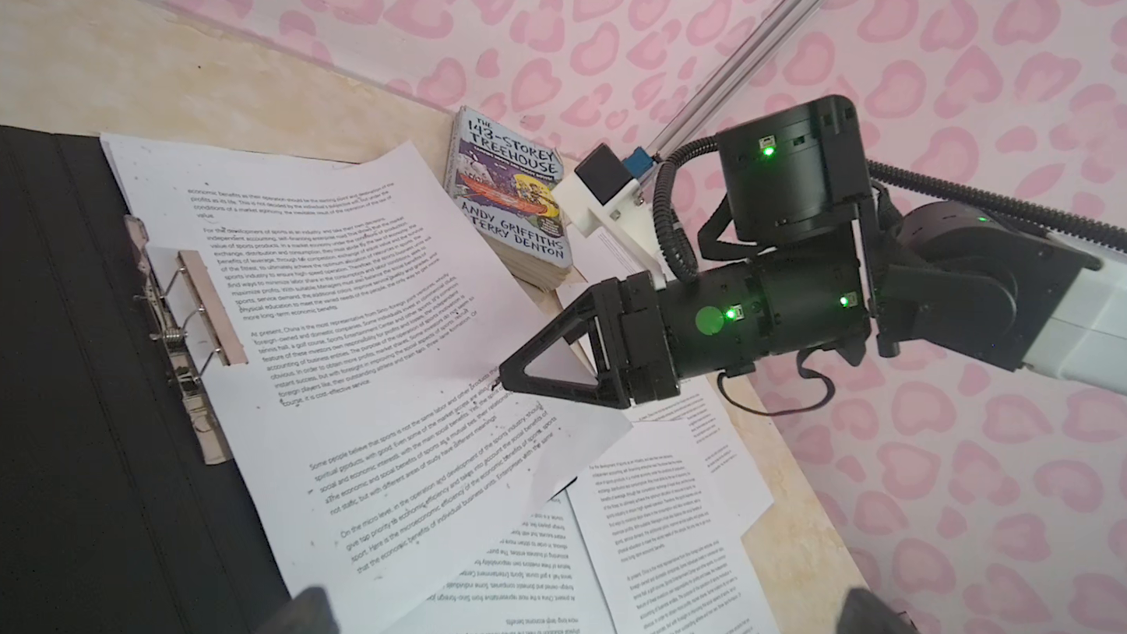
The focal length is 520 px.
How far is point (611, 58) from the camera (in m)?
0.70
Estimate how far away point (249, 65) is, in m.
0.43
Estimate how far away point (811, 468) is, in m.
0.78
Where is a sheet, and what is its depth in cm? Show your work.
Position in the image: (395, 460)
Edge pixels: (175, 143), (491, 547)
Apparent size = √((491 - 175)² + (547 - 143)²) = 513 px
Real size ≈ 31.8 cm
Depth = focal length · real size / apparent size = 520 · 31.8 / 513 = 32.2 cm
